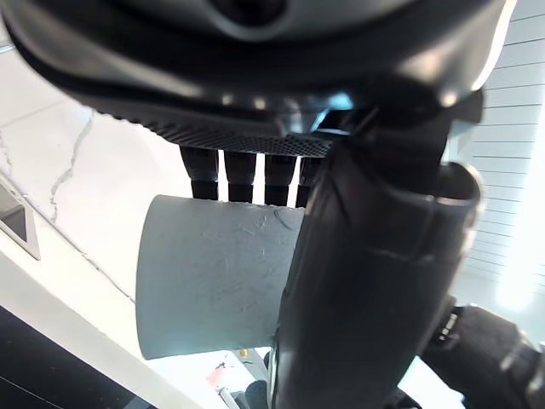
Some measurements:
Can you tell how far the point at 375,354 is from the camera?
1) 6.3 cm
2) 3.1 cm
3) 13.1 cm
4) 27.0 cm
Answer: 1)
How far is the point at 146,125 located from the point at 261,259?
1) 6.1 cm
2) 4.3 cm
Answer: 1)
How far away from the viewer does the point at 14,383 sit?
1) 31.5 cm
2) 15.0 cm
3) 21.7 cm
Answer: 1)
What's the range from the camera to the point at 146,125?
1) 10.6 cm
2) 6.5 cm
Answer: 2)
What's the depth to the point at 289,351?
1) 7.6 cm
2) 23.4 cm
3) 13.3 cm
4) 41.0 cm
Answer: 1)
Tell me the distance between the point at 14,383 and the point at 77,117.
1) 66.9 cm
2) 47.3 cm
Answer: 1)
Less than 50 cm from the camera: is that where the point at 77,117 is?
1) Yes
2) No
Answer: 2)
camera to the point at 325,394 distance pls
1) 7.3 cm
2) 10.7 cm
Answer: 1)
